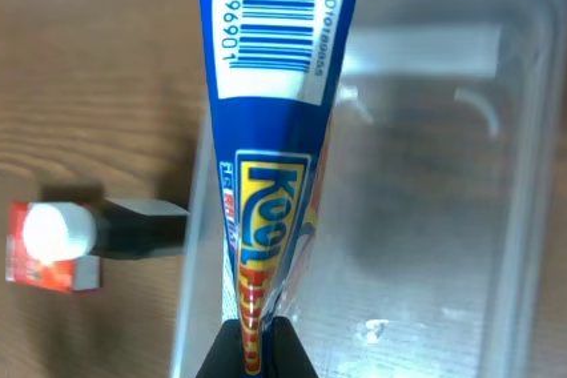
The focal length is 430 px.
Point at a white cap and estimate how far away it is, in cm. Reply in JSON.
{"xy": [57, 232], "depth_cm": 22.0}
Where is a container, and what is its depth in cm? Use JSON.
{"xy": [410, 302], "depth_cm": 24.1}
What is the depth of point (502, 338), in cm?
21.9
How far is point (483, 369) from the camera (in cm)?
22.3
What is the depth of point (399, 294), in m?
0.244
